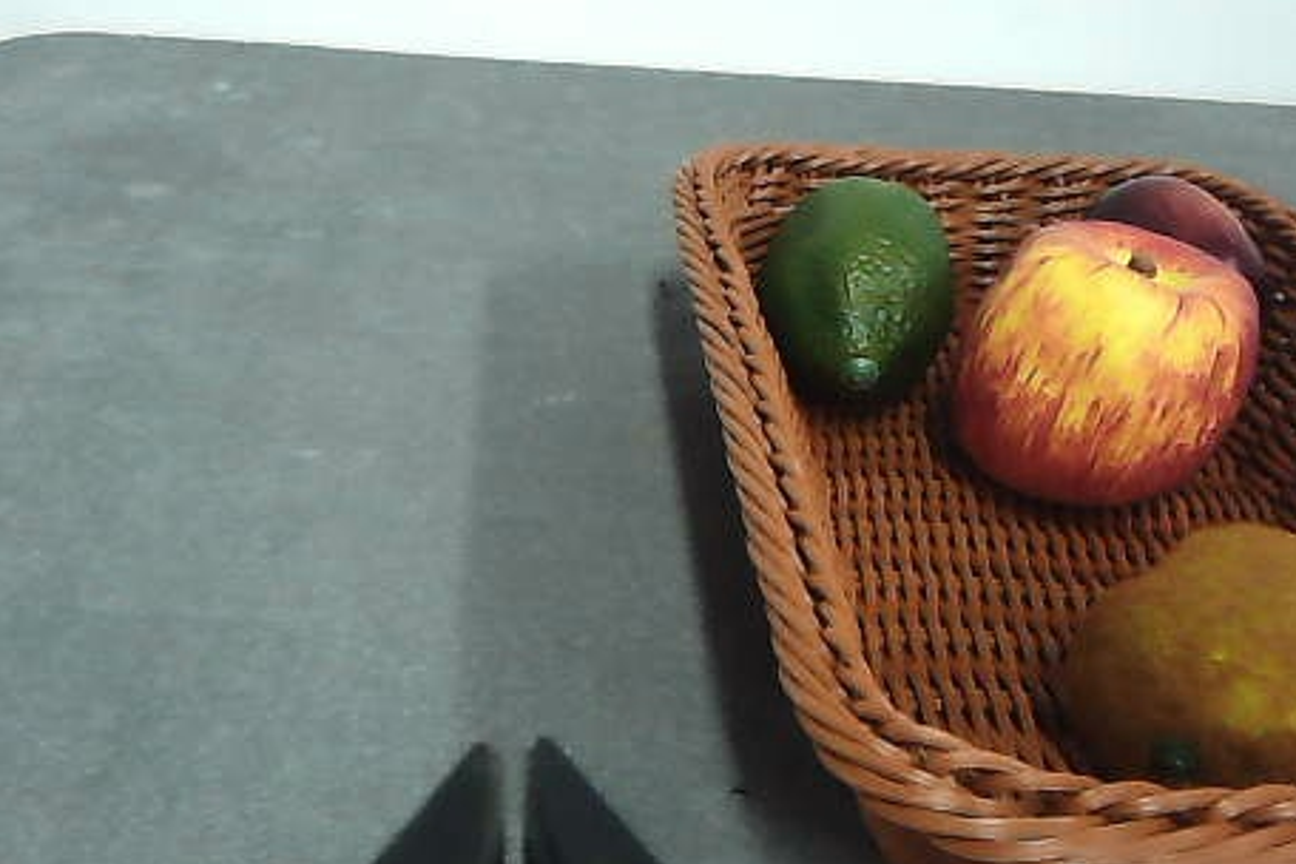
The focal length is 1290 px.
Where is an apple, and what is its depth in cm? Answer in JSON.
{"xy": [1109, 353], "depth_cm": 31.1}
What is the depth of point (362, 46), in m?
0.69
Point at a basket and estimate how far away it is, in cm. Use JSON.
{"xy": [927, 595], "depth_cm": 31.8}
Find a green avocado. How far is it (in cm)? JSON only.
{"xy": [856, 285], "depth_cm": 35.8}
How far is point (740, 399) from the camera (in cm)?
29.5
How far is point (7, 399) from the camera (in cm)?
38.2
